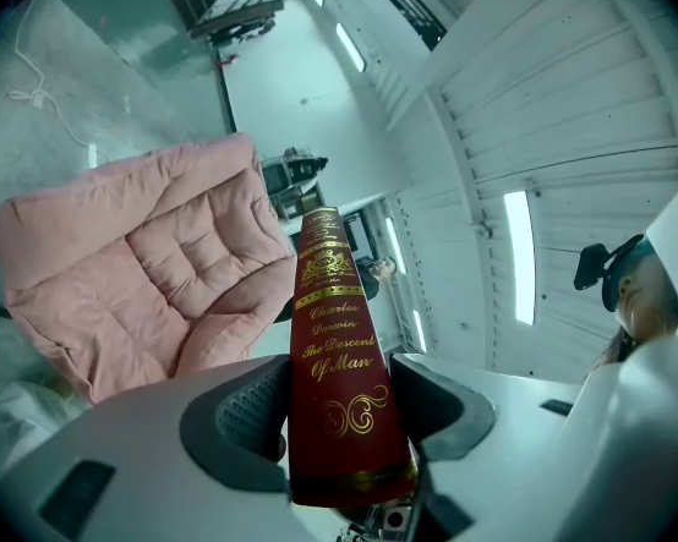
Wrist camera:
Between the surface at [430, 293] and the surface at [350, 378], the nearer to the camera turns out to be the surface at [350, 378].
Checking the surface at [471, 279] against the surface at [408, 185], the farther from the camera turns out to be the surface at [408, 185].
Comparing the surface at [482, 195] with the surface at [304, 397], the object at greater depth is the surface at [482, 195].
